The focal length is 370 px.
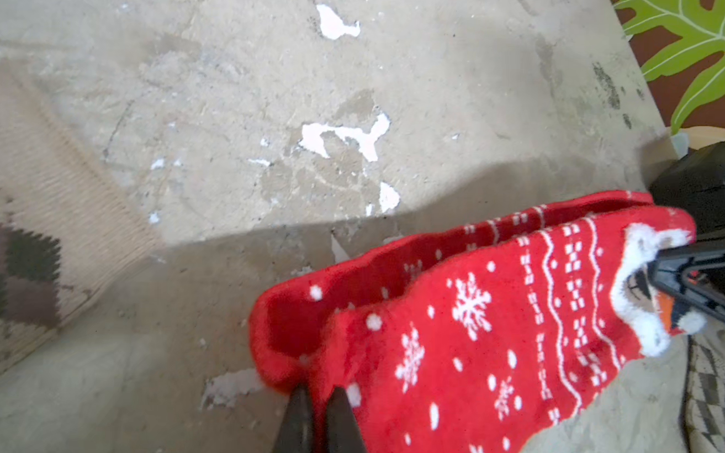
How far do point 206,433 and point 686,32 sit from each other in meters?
0.758

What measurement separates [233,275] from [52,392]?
2.39 inches

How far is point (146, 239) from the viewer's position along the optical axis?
0.121m

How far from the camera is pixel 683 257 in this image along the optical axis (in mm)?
205

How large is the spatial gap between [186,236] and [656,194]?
0.479 m

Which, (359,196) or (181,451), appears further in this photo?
(359,196)

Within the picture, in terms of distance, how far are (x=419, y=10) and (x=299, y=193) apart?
6.87 inches

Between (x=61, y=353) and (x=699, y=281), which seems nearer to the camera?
(x=61, y=353)

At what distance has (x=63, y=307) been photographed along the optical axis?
103 millimetres

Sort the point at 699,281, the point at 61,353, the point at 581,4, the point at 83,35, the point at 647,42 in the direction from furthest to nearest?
1. the point at 647,42
2. the point at 581,4
3. the point at 699,281
4. the point at 83,35
5. the point at 61,353

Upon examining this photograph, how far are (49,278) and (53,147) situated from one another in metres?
0.040

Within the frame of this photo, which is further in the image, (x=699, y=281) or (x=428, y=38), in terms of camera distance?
(x=428, y=38)

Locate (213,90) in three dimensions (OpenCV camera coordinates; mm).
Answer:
(-64, -54, 149)

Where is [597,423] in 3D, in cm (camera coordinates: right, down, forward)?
(14.6, 11.5, 26.1)

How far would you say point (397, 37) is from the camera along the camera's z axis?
0.236 metres

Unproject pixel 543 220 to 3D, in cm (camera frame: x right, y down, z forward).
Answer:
(9.5, -0.4, 21.2)

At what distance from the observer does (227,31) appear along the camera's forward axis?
6.27 inches

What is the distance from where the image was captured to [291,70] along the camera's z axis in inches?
6.95

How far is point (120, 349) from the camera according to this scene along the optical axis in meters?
0.111

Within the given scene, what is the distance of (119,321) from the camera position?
11.2 cm

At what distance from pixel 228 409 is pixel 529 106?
306 mm

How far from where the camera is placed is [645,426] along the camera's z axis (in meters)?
0.298

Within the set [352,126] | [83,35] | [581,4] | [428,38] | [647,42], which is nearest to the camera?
[83,35]
